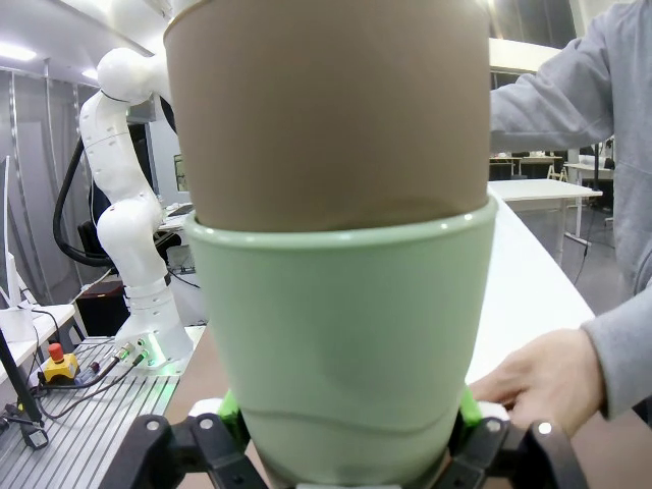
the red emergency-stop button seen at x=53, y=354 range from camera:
704 millimeters
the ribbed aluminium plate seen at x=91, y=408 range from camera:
638 millimeters
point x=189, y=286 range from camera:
2432 millimeters
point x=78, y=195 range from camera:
4303 millimeters
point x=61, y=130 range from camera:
3443 millimeters
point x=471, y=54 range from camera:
57 millimeters
